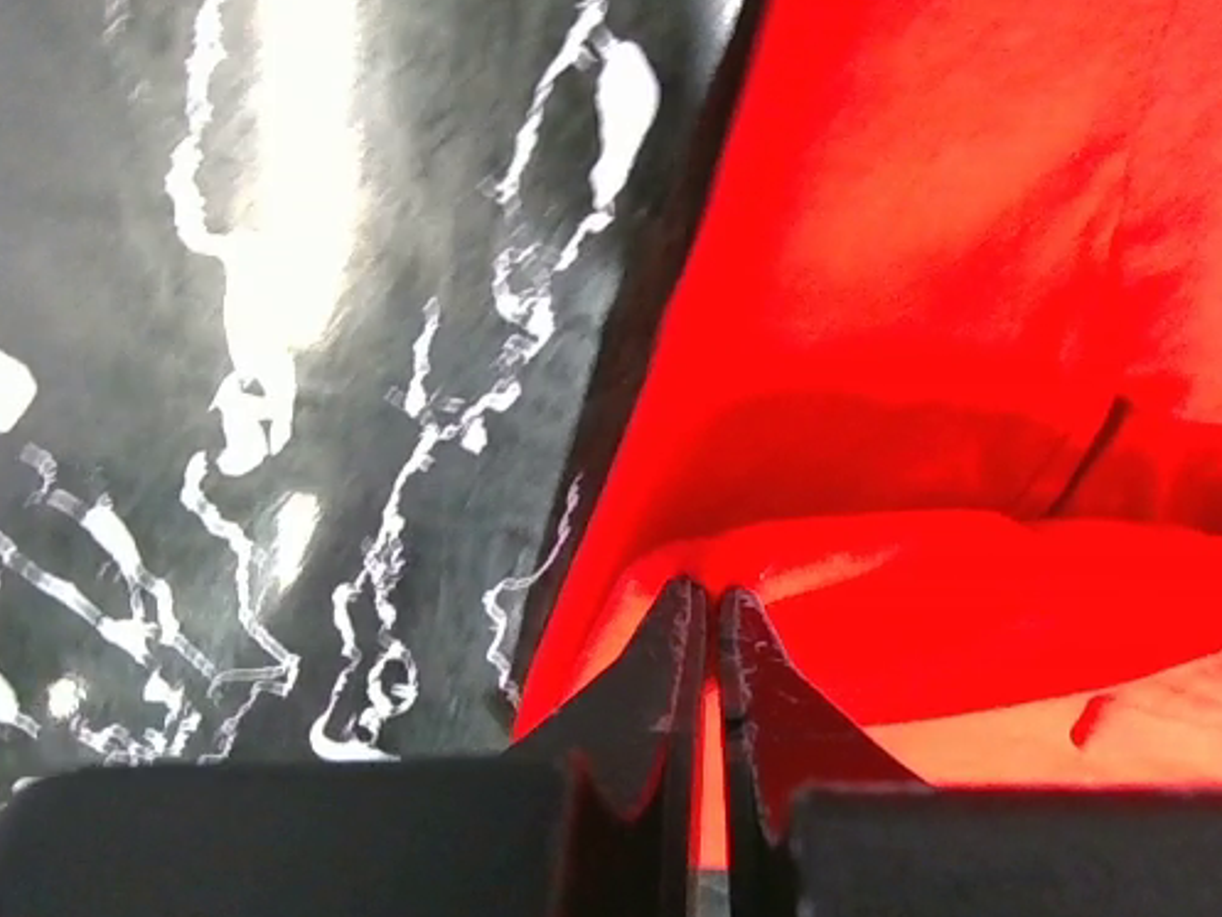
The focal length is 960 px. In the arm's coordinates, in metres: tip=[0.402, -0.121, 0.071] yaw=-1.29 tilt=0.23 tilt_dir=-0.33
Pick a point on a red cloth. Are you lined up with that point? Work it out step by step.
Red cloth: pixel (1149, 146)
Going straight down, the gripper lands at: (685, 413)
Error right in the image: about 0.079 m
Error up in the image: about 0.053 m
Image right, in the arm's axes = (cos(yaw), sin(yaw)) = (cos(-1.29), sin(-1.29)) = (0.277, -0.961)
Image up, in the arm's axes = (-sin(yaw), cos(yaw)) = (0.961, 0.277)
Move = error right * image right + error up * image up = 0.079 * (0.277, -0.961) + 0.053 * (0.961, 0.277) = (0.073, -0.061) m
Target = tip + move = (0.402, -0.121) + (0.073, -0.061) = (0.475, -0.182) m
Length of the move = sqrt(0.073^2 + (-0.061)^2) = 0.095 m
Lined up (within 0.02 m)? 0.095 >= 0.02, so no
